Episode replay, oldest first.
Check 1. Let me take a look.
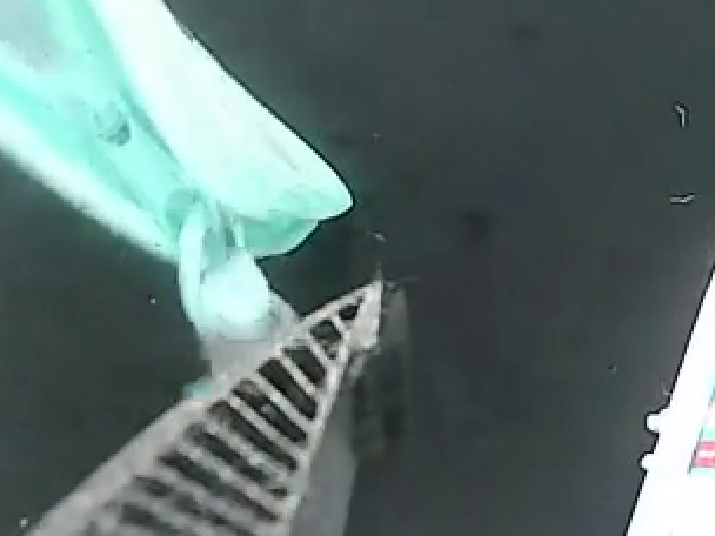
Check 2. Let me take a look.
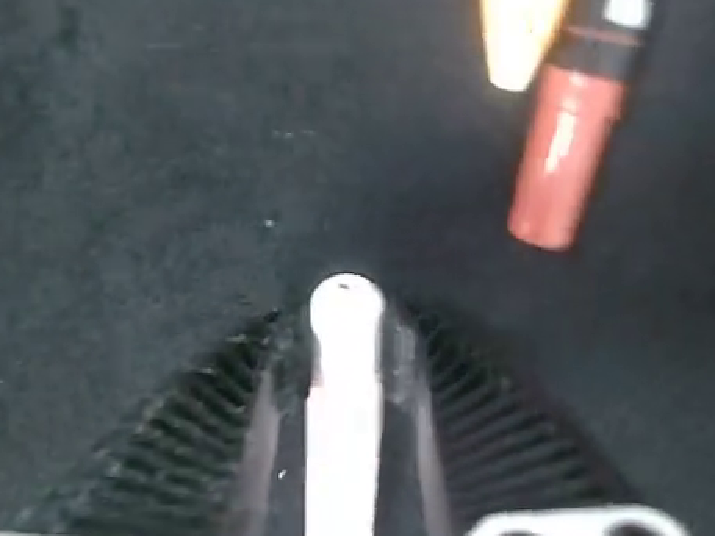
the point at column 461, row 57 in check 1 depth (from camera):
38 centimeters
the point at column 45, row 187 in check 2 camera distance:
11 centimeters
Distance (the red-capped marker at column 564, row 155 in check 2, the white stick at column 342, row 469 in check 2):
7 centimeters
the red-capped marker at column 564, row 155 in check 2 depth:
10 centimeters
